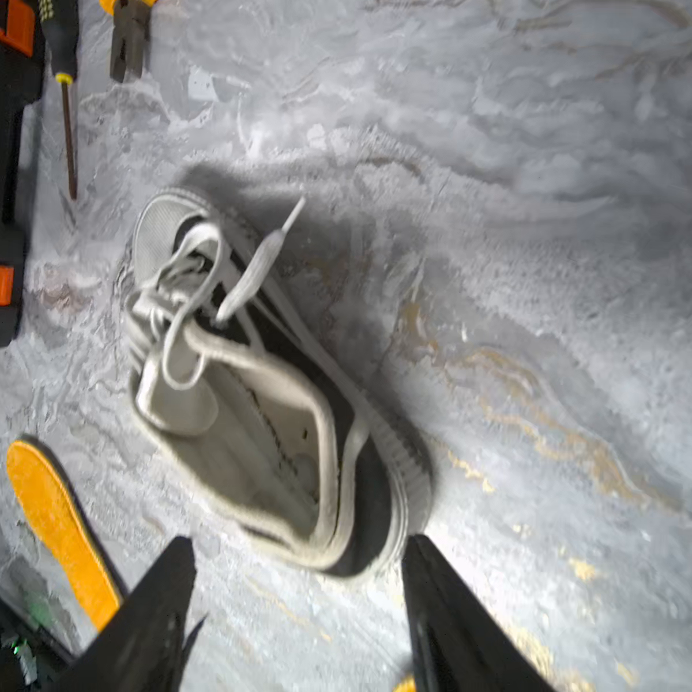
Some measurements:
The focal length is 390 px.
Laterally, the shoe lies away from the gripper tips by 3 centimeters left.
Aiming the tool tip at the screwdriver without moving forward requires 22 centimeters left and 16 centimeters up.
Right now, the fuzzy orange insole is 40 centimeters from the gripper tips.
